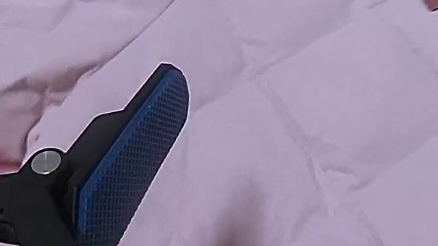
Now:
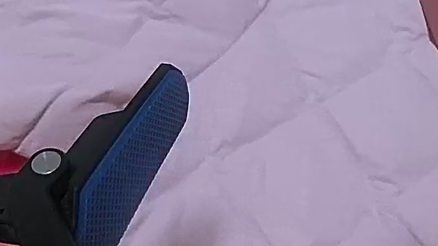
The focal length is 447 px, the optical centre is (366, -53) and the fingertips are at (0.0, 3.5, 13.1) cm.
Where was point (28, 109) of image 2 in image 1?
out of view
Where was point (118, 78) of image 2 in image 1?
[38, 64]
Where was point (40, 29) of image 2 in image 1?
out of view
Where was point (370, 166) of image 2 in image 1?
[322, 151]
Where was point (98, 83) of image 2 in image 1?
[20, 70]
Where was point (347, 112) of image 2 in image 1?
[294, 84]
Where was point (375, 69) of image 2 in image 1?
[335, 29]
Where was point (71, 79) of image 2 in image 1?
out of view
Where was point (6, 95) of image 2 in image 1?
out of view
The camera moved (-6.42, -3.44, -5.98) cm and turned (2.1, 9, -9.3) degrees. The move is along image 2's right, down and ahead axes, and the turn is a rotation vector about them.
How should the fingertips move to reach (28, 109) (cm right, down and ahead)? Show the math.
Same point in image 1: out of view, so can't triangulate
Depth by eye ≈ 16.8 cm
Right of the camera ≈ -17.2 cm
Down from the camera ≈ 8.2 cm
From the fingertips = (right, down, depth) - fingertips = (-17.2, 8.2, 16.8) - (0.0, 3.5, 13.1) = (-17.2, 4.7, 3.7) cm
If I closed now, would that point be between the fingertips? no
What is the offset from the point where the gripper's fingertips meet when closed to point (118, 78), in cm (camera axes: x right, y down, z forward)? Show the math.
Same point in image 1: (38, 64)
Lens distortion: too large to triangulate
Depth by eye ≈ 20.2 cm
Right of the camera ≈ -13.0 cm
Down from the camera ≈ 6.9 cm
From the fingertips = (right, down, depth) - fingertips = (-13.0, 6.9, 20.2) - (0.0, 3.5, 13.1) = (-13.0, 3.4, 7.1) cm
If I closed now, would that point be between the fingertips? no
